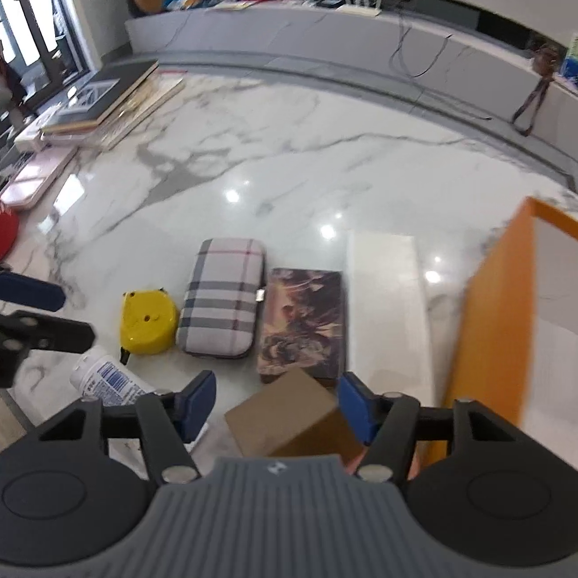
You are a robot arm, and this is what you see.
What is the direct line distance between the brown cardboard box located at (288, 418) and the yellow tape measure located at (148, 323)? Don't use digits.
One hundred forty millimetres.
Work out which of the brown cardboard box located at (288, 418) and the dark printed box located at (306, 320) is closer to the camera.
The brown cardboard box.
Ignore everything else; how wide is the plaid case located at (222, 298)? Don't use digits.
Fifty-nine millimetres.
